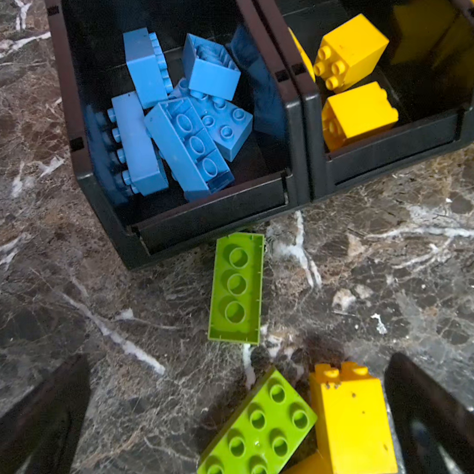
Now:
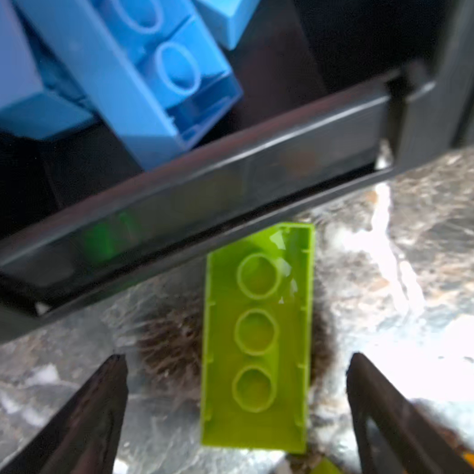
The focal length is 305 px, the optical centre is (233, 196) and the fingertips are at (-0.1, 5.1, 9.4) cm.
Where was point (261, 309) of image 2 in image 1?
[240, 274]
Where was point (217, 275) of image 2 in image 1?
[220, 255]
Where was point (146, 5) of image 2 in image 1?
[199, 145]
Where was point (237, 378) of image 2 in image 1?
[227, 307]
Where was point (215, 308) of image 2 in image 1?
[218, 271]
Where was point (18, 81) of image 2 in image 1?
[151, 169]
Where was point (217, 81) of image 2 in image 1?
[224, 173]
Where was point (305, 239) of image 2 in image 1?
[260, 241]
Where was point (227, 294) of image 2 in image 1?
[224, 265]
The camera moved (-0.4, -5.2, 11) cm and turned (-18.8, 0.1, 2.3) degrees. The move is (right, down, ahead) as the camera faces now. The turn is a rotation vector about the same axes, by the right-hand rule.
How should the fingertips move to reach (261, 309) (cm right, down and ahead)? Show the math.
Same point in image 1: (240, 274)
Lens distortion: small
Corrected for the turn = (240, 274) rotated by (18.8, -0.1, -2.3) degrees = (240, 172)
Parallax in y = 172 - 309 = -137 px
Pixels from centre = 172 - 196 = -24 px
Depth = (focal length · move down - pixels from centre · move ahead) / parallax = (305 · (-5.2) - (-24) · 11) / (-137) = (-1586 - (-264)) / (-137) = -1322 / (-137) = 9.6 cm
Right of the camera ≈ 0.9 cm
Down from the camera ≈ 3.4 cm
From the fingertips = (right, down, depth) - fingertips = (0.9, 3.4, 9.6) - (-0.1, 5.1, 9.4) = (1.0, -1.7, 0.2) cm
Would the fingertips close on that exact spot? maybe
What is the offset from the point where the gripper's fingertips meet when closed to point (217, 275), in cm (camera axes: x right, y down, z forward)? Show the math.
Same point in image 1: (220, 255)
Lens distortion: small
Corrected for the turn = (220, 255) rotated by (18.8, -0.1, -2.3) degrees = (220, 154)
Parallax in y = 154 - 275 = -121 px
Pixels from centre = 154 - 196 = -42 px
Depth = (focal length · move down - pixels from centre · move ahead) / parallax = (305 · (-5.2) - (-42) · 11) / (-121) = (-1586 - (-462)) / (-121) = -1124 / (-121) = 9.3 cm
Right of the camera = (x - centre x) · depth / focal length = (217 - 233) · 9.3 / 305 = -0.5 cm
Down from the camera = (y - centre y) · depth / focal length = (275 - 196) · 9.3 / 305 = 2.4 cm
From the fingertips = (right, down, depth) - fingertips = (-0.5, 2.4, 9.3) - (-0.1, 5.1, 9.4) = (-0.4, -2.7, -0.1) cm
Would the fingertips close on that exact spot? no
